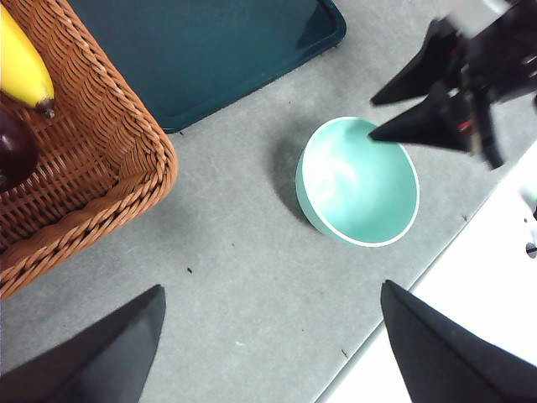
With the camera turning rightward, would whatever is at the centre of the current view leave the shot earlier or later than the plum located at (13,150)?
[a] earlier
[b] later
[b]
If the camera pans right, will the plum located at (13,150) drift toward the middle of the frame?
[a] no
[b] yes
[a]
